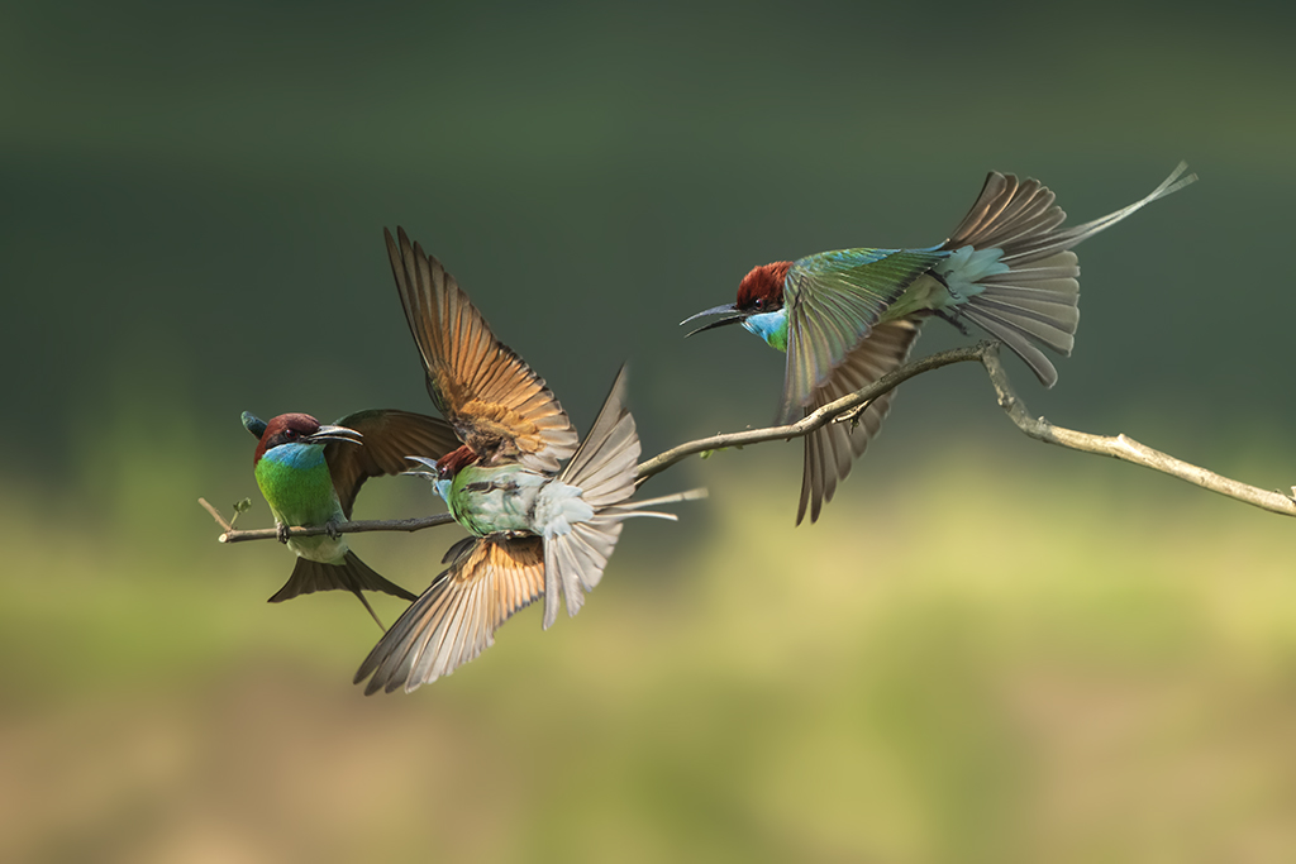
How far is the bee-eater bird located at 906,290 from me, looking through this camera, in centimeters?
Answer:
74.7 cm
